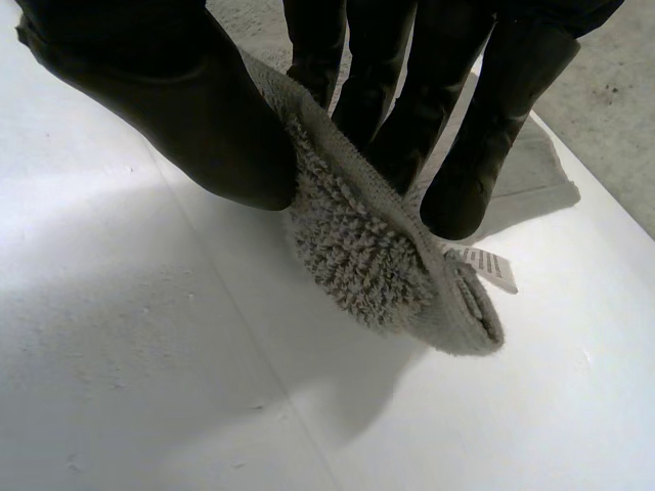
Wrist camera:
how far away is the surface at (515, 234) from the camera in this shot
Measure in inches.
I'd say 10.9 in.
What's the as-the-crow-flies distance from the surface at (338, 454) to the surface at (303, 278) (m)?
About 0.059 m.
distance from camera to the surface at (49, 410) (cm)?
The surface at (49, 410) sits about 9.2 cm away.
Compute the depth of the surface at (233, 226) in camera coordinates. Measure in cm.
Looks like 14.4 cm.
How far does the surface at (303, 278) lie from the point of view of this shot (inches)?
Estimated at 5.8 in.
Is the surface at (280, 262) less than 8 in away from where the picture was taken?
yes
